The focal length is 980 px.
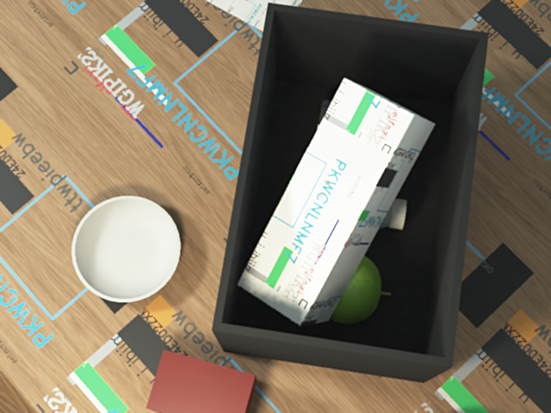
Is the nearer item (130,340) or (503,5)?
(130,340)

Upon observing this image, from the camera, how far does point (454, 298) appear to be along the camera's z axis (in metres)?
0.812

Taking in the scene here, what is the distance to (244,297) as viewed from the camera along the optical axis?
0.982 metres

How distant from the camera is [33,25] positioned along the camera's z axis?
1062 millimetres

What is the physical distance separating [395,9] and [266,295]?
380mm

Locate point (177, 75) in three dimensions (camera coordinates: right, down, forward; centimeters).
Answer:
(-10.5, -14.1, 104.6)

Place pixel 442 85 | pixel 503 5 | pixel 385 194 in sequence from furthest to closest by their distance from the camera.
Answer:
pixel 503 5
pixel 442 85
pixel 385 194

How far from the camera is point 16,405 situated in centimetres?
176.2

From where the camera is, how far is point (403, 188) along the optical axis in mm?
1009

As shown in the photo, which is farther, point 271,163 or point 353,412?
point 271,163

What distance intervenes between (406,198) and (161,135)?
0.265 m

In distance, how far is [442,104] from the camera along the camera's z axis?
3.385 feet

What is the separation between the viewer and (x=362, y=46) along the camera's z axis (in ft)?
3.030

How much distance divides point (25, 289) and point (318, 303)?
318mm

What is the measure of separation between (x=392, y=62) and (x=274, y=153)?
15.9 centimetres

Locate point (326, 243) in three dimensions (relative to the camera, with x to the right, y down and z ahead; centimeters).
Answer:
(4.4, 3.2, 84.5)

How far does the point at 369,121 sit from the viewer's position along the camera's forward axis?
83.3 cm
